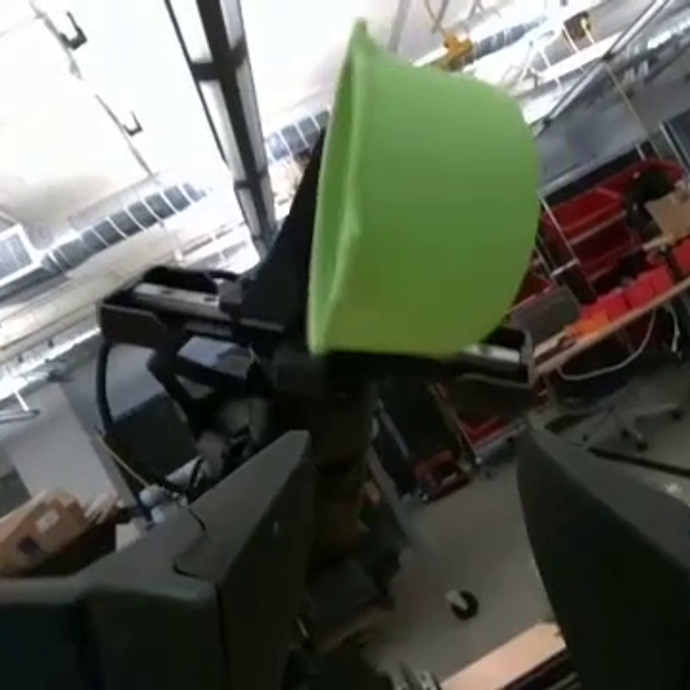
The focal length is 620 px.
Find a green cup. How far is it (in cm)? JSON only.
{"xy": [430, 163], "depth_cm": 14.0}
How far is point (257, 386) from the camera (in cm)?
26.3
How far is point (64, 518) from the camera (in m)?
4.660
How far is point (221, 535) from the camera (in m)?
0.067
